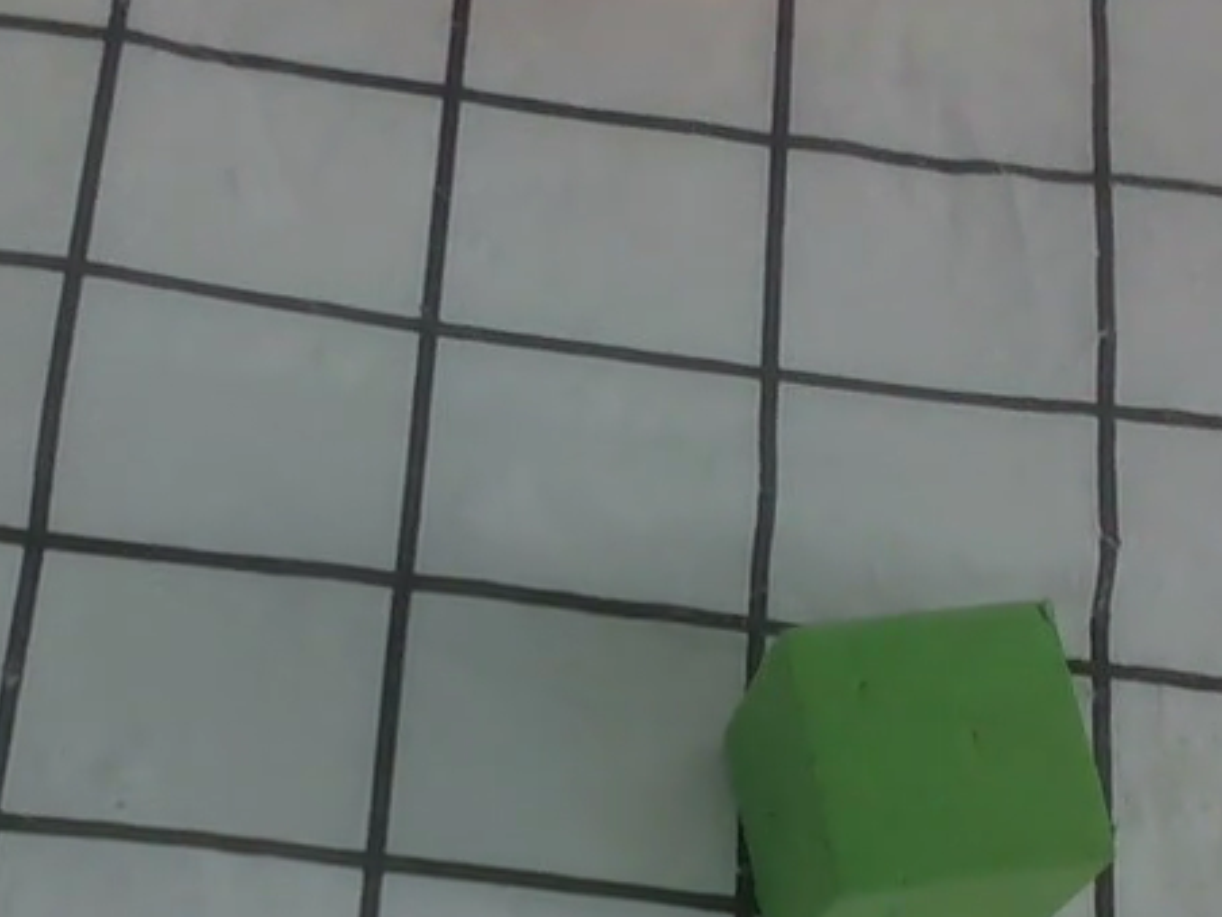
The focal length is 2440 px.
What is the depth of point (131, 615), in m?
0.316
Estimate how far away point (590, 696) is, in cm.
32.2
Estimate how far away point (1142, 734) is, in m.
0.332
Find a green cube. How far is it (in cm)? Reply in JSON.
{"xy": [917, 788], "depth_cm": 28.4}
